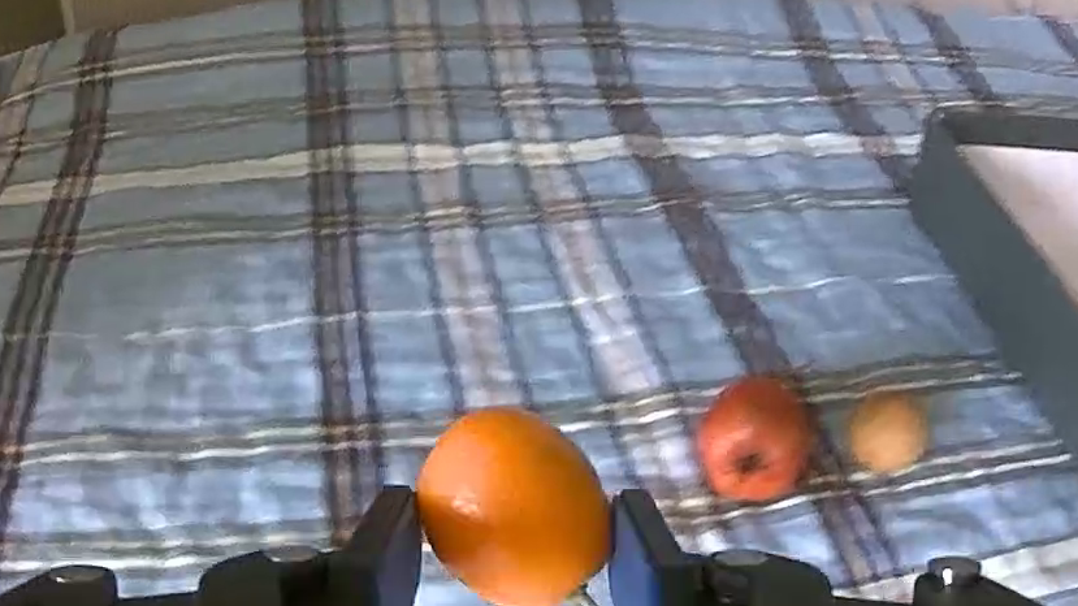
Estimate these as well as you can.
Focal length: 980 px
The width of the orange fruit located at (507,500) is 3.1 cm.
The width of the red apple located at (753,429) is 3.0 cm.
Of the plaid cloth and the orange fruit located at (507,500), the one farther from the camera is the plaid cloth.
